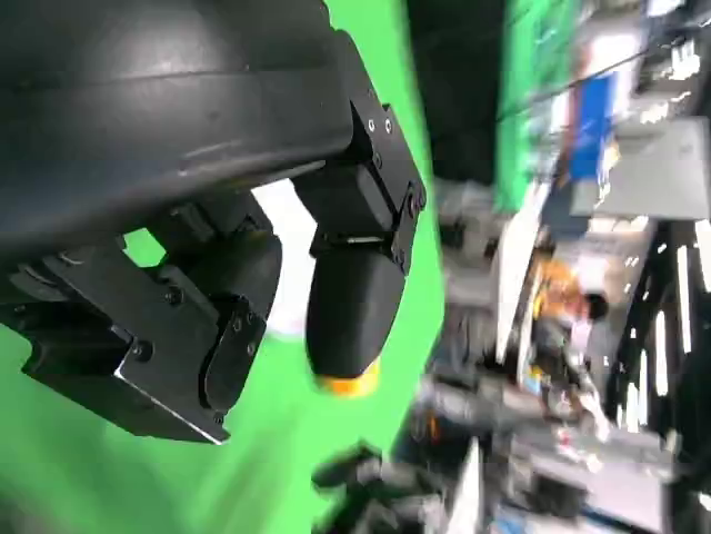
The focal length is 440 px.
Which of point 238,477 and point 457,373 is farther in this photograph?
point 457,373

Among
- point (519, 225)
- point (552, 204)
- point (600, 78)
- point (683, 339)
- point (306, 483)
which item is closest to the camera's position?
point (306, 483)

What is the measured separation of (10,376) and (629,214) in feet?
4.836

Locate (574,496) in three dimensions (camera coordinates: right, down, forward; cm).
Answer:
(133.2, 142.9, 270.3)

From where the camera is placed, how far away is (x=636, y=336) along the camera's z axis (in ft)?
14.181

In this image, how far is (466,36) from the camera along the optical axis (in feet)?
2.793

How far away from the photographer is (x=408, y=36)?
0.900 m

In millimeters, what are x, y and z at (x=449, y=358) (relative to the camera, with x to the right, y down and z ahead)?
(609, 627, 3044)

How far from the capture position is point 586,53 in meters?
1.294

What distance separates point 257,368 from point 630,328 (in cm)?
490.0

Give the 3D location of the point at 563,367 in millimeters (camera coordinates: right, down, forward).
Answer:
(1134, 558, 2445)

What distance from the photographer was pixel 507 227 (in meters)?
1.165

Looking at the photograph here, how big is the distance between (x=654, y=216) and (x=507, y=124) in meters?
0.654

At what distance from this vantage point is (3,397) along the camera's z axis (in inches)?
8.10

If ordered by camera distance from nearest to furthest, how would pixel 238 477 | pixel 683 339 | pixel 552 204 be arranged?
pixel 238 477 → pixel 552 204 → pixel 683 339

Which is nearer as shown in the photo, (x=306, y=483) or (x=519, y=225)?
(x=306, y=483)

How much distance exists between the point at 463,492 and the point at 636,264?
12.295ft

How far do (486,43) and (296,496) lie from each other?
846mm

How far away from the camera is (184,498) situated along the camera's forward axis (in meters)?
0.320

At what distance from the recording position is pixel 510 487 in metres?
2.797

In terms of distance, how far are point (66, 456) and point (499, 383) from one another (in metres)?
2.789

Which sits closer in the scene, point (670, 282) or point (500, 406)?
point (500, 406)

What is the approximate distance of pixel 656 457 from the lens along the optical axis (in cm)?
237.7
